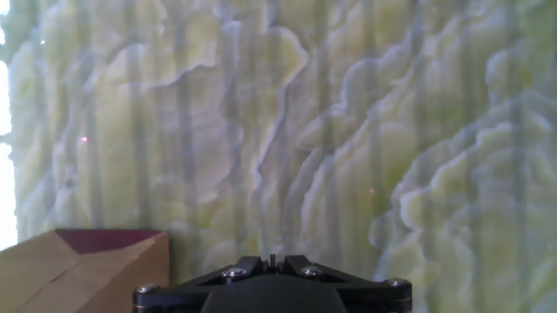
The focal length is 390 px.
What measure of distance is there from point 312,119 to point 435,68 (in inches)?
4.47

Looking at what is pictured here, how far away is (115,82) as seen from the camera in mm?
338

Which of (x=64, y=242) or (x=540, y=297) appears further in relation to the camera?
(x=540, y=297)

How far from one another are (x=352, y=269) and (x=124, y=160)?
0.221 metres

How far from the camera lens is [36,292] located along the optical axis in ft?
0.813

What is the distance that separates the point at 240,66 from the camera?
0.337 metres

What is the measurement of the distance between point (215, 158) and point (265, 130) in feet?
0.165

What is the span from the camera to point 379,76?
338 mm

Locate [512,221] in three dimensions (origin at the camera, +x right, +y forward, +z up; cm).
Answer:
(20.3, 34.6, -6.0)

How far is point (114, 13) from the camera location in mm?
334

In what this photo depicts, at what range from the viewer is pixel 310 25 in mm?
335

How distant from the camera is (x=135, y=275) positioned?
0.292 m

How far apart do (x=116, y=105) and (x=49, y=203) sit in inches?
4.10

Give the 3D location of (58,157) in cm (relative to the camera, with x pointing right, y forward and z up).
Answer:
(-19.2, 34.2, -0.4)

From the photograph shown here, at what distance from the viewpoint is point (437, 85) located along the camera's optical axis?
0.339 metres
